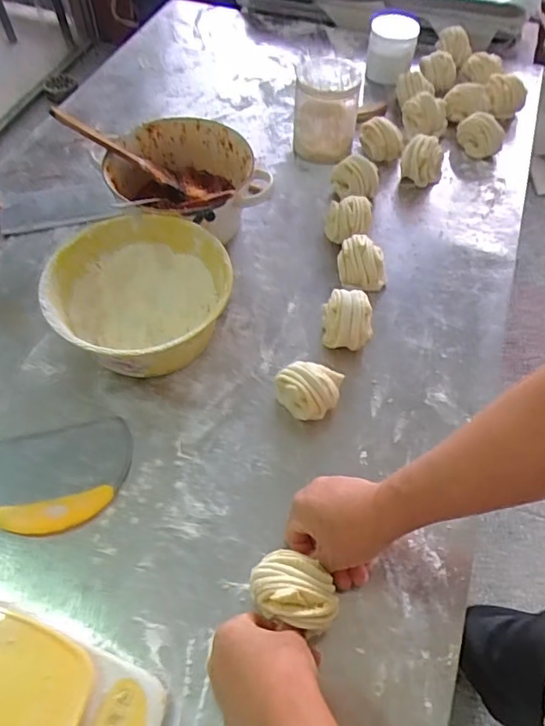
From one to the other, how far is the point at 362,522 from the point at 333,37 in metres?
1.053

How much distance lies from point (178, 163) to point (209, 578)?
1.939ft

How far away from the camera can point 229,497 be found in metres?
0.554

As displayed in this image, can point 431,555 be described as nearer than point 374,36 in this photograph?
Yes

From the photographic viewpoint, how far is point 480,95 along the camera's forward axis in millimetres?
923

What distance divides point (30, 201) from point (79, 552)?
0.539 metres

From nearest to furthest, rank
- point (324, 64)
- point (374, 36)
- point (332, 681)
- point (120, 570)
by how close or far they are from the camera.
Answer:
point (332, 681) < point (120, 570) < point (324, 64) < point (374, 36)

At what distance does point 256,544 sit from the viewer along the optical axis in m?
0.528

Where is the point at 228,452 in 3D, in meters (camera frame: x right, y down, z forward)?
(-0.047, 0.096, 0.582)

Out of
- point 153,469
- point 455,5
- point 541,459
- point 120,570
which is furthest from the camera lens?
point 455,5

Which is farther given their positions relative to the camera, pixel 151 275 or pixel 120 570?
pixel 151 275

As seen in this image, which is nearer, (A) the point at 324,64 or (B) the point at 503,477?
(B) the point at 503,477

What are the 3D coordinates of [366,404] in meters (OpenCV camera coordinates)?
(0.106, 0.047, 0.614)

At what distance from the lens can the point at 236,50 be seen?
1103mm

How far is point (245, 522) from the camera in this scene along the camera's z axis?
1.772 feet

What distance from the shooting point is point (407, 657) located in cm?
47.0

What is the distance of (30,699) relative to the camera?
429 millimetres

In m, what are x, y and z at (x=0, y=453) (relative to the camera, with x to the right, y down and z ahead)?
(-0.293, 0.097, 0.583)

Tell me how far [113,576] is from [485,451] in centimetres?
35.5

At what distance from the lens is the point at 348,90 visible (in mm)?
788

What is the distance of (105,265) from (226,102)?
0.491 meters

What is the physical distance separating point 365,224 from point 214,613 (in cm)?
51.3

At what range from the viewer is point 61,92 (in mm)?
2465
